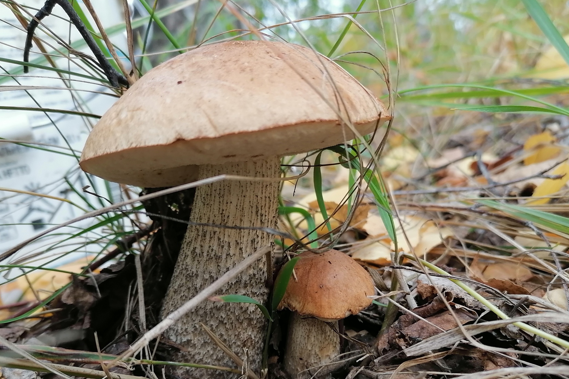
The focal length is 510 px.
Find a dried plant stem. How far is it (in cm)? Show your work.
Location: (194, 302)
Opposite edges: (118, 359), (270, 246)
Apparent size = sqrt((270 - 118)^2 + (359 - 246)^2) = 189 px
True size ≈ 6.2 cm
Distance = focal length * true size / apparent size = 510 * 6.2 / 189 = 16.7 cm
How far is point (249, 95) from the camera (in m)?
0.159
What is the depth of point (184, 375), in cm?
22.3
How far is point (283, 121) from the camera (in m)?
0.154
